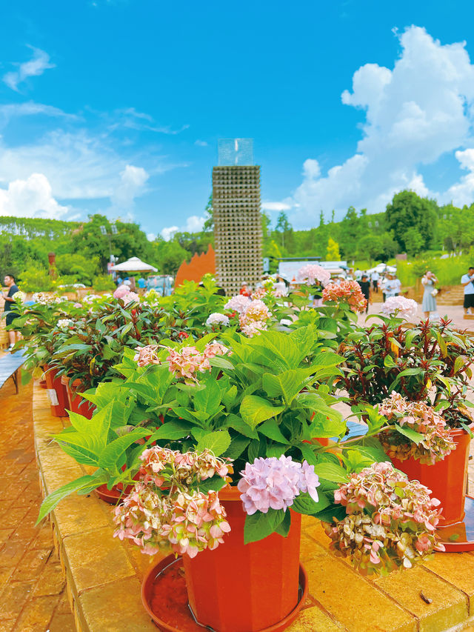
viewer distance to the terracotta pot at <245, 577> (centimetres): 107.3
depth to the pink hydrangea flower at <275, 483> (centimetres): 89.3
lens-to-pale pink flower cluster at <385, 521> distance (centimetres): 91.5
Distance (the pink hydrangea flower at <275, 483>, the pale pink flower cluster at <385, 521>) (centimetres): 18.9
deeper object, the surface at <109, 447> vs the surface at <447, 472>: surface at <447, 472>
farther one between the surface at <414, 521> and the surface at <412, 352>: surface at <412, 352>
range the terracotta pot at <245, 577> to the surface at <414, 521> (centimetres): 34.6
